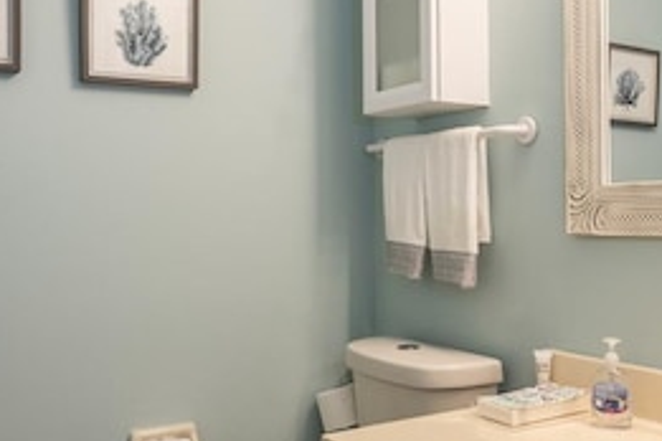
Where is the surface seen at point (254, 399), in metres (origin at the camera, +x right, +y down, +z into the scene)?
(-0.19, 0.46, 2.01)

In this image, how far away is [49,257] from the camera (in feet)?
5.91

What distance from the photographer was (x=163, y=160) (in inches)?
75.9

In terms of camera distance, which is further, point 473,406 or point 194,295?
point 194,295

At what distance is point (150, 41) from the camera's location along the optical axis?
1.90 metres

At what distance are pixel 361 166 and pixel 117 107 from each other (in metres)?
0.66

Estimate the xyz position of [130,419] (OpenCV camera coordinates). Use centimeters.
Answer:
(-47, 48, 186)

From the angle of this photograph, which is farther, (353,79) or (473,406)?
(353,79)

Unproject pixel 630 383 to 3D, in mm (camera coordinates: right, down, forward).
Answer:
(564, 308, 1405)

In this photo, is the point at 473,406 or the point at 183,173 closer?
the point at 473,406

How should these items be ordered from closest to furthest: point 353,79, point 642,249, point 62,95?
point 642,249
point 62,95
point 353,79

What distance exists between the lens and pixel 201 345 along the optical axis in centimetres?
195

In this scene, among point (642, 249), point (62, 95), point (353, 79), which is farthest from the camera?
point (353, 79)

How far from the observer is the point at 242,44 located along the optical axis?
2.03 meters

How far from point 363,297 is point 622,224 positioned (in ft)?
2.92

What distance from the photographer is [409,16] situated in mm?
1882

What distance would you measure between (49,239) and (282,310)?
0.60 meters

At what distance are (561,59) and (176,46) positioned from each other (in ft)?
2.99

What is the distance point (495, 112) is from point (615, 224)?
435 millimetres

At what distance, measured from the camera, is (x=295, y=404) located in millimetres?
2061

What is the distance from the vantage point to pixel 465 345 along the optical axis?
6.05 ft

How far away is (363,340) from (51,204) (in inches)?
33.3

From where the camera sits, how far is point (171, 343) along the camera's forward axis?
1.92 m
